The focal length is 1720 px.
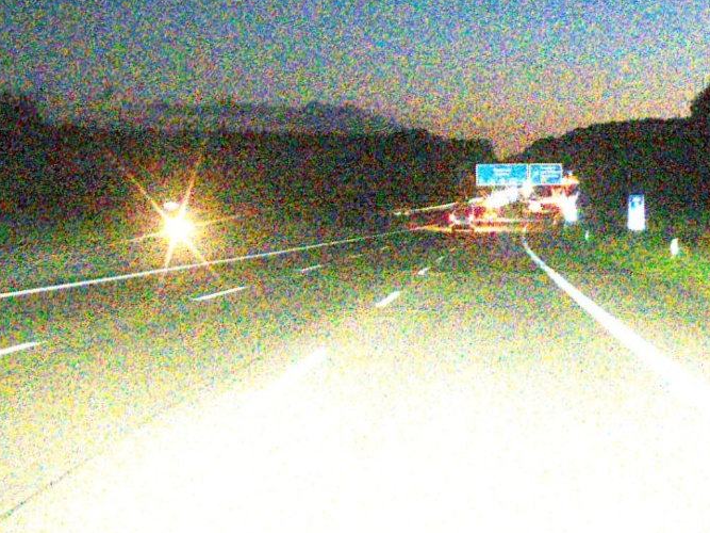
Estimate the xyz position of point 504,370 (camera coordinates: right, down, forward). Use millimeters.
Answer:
(1628, 1072, 18687)

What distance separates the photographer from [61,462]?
11.3m

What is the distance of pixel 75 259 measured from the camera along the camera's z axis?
43.9m

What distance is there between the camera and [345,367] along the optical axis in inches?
736

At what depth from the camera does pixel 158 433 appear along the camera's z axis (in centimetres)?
1284

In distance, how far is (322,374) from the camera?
17865 millimetres

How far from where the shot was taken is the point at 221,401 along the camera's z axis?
49.7 feet

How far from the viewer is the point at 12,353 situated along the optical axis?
20.2 m

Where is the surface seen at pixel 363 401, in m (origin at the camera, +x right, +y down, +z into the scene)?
(0.08, 1.14, 15.30)

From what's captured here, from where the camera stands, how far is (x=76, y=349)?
69.0ft

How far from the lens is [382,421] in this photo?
13.7 meters

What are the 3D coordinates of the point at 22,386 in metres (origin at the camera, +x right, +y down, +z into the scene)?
(-3.06, 1.05, 16.29)

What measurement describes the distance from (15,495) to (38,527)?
1001mm
